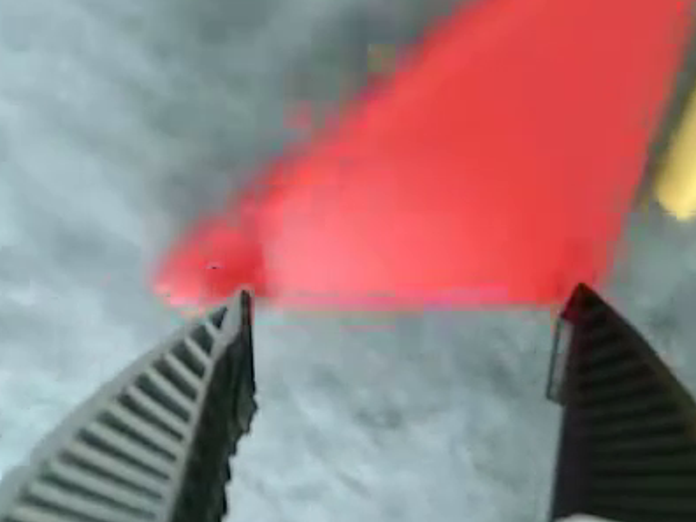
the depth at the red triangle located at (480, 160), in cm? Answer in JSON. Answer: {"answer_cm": 11.7}
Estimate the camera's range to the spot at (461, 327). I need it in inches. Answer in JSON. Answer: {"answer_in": 5.6}
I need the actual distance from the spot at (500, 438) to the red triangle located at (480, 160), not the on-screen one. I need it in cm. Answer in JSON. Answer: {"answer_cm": 6.7}
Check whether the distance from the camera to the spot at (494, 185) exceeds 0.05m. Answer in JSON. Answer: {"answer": true}
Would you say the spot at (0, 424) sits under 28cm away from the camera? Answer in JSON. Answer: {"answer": true}
